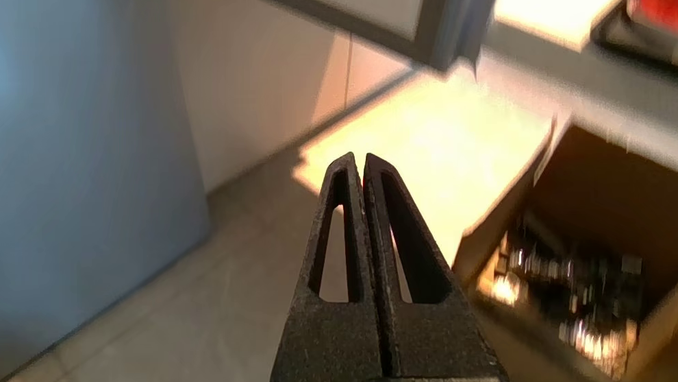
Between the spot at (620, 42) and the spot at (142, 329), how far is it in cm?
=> 111.7
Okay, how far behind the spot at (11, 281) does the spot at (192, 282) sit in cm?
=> 39.3
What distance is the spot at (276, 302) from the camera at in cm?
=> 115.9
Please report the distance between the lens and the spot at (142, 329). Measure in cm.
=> 108.4
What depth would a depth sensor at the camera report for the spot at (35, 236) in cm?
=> 78.7
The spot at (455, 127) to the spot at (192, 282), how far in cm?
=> 114.0
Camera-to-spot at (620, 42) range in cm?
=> 41.7
